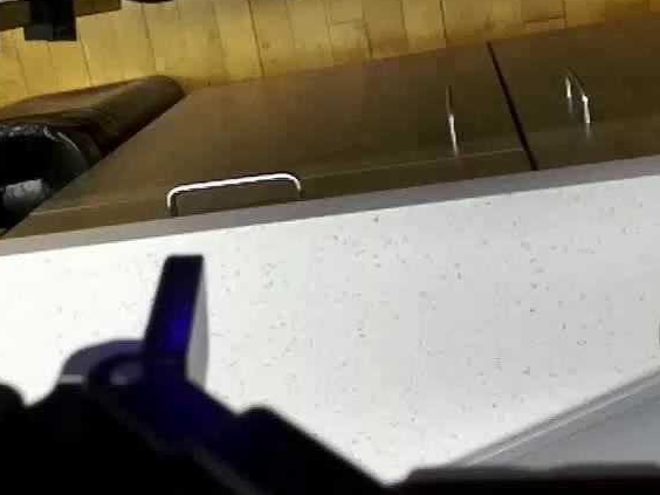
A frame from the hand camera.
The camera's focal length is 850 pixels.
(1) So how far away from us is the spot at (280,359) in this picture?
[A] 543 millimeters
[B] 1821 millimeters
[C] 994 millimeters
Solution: A
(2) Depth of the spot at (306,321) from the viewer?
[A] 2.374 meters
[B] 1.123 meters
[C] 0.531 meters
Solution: C
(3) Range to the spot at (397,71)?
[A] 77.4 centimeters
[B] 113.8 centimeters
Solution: B
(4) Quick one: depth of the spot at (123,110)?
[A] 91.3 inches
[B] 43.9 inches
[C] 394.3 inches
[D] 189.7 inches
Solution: B
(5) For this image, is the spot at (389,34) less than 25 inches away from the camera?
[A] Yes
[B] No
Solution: B
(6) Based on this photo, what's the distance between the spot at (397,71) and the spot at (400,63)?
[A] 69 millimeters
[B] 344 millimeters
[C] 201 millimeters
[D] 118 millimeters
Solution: A
